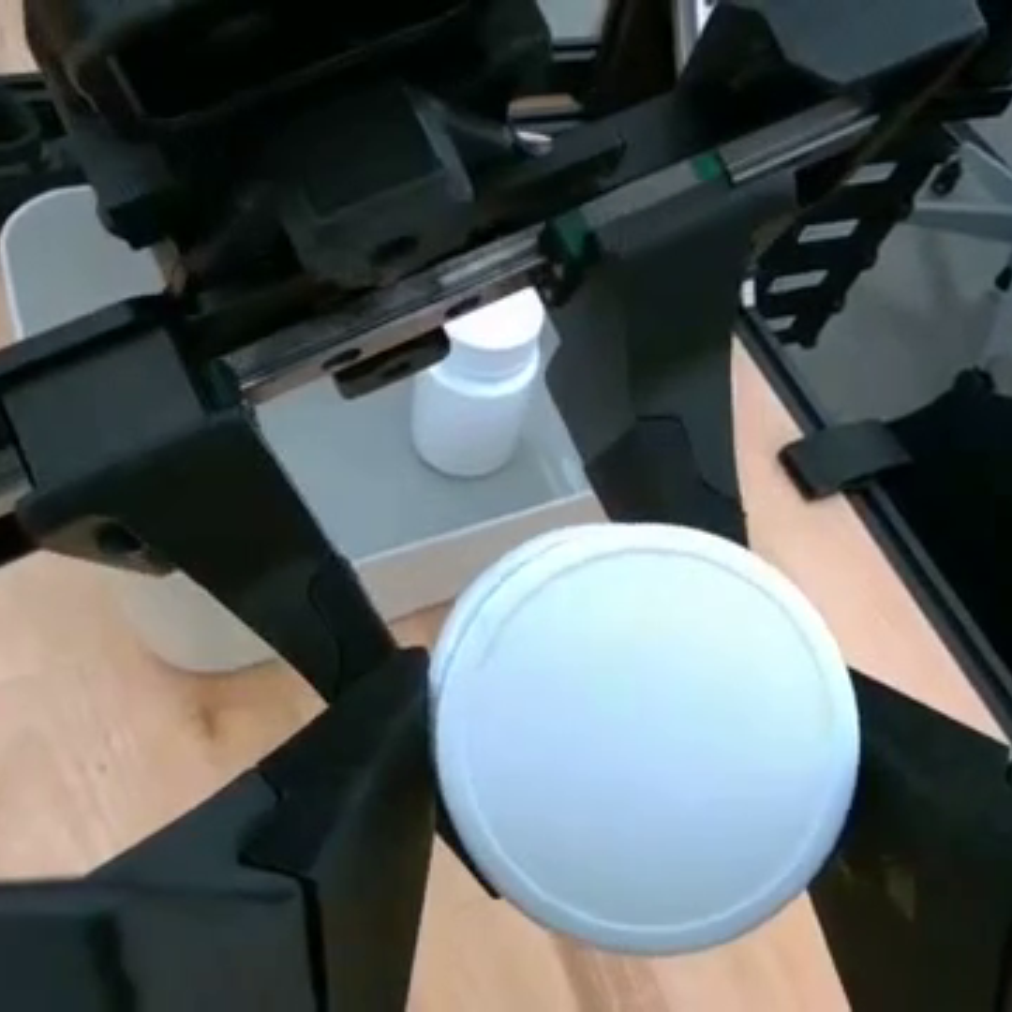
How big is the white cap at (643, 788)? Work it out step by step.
Actual size: about 3.6 cm
Edges: (643, 524), (643, 954)
Size in the image = 954 - 524 = 430 px
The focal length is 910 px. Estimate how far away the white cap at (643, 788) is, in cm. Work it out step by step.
Distance from the camera = focal length * actual size / size in the image = 910 * 3.6 / 430 = 7.6 cm
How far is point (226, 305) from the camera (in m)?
0.12
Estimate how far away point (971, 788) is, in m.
0.07
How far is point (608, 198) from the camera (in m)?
0.13
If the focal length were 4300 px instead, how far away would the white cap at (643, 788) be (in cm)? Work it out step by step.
Distance from the camera = focal length * actual size / size in the image = 4300 * 3.6 / 430 = 36.0 cm
